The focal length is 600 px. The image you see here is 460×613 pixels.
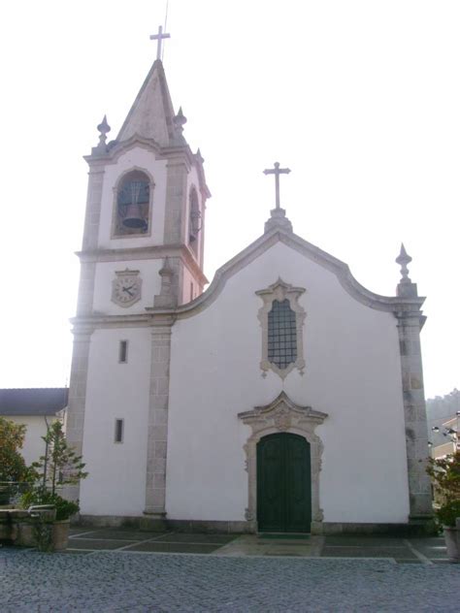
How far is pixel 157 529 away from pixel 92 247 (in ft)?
31.1

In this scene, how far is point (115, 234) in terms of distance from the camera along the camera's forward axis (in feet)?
67.5

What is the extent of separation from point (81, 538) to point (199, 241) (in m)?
11.7

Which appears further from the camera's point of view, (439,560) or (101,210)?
(101,210)

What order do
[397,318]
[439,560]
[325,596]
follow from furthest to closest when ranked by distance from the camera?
1. [397,318]
2. [439,560]
3. [325,596]

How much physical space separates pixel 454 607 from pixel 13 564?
7474 millimetres

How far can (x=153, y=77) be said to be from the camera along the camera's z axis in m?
23.5

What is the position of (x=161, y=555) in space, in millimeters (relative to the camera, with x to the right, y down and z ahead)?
(-1398, 5087, 12180)

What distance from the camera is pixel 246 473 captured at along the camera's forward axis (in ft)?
54.4

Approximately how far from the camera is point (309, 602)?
8.02 metres

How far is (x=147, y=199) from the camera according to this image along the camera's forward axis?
2091 cm

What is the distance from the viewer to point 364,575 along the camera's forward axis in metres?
9.95

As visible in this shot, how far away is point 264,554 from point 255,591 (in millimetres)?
3976

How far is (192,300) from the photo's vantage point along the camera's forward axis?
1922 centimetres

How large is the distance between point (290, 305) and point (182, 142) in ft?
24.3

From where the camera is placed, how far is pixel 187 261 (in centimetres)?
2050

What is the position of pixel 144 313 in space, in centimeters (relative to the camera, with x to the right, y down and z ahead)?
(-275, 23, 1905)

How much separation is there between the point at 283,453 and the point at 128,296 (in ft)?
23.7

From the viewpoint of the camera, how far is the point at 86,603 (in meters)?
7.86

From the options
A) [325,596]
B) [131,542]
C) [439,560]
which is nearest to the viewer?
[325,596]

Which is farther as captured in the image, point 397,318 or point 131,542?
point 397,318

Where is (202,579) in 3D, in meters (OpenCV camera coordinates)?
(-0.45, 4.40, 9.59)

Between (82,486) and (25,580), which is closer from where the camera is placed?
(25,580)
